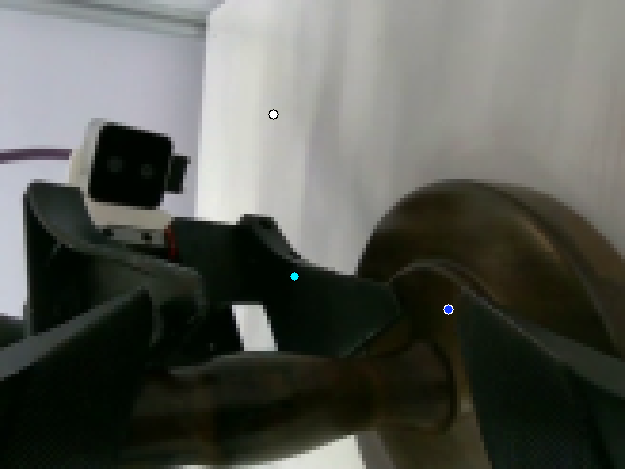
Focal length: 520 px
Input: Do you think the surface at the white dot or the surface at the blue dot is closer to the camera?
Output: The surface at the blue dot.
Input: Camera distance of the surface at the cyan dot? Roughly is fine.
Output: 24 centimeters.
